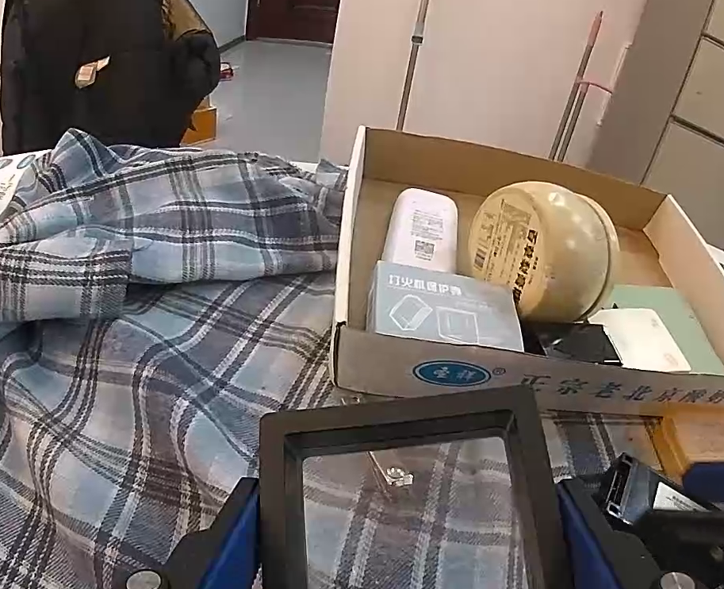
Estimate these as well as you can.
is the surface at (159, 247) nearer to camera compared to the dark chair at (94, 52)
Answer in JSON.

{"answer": true}

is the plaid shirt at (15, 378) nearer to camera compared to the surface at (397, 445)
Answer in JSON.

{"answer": false}

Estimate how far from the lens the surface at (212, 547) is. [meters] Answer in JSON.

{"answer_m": 0.081}

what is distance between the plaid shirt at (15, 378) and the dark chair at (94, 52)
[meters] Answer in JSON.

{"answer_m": 1.243}

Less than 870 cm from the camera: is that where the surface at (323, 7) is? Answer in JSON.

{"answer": true}

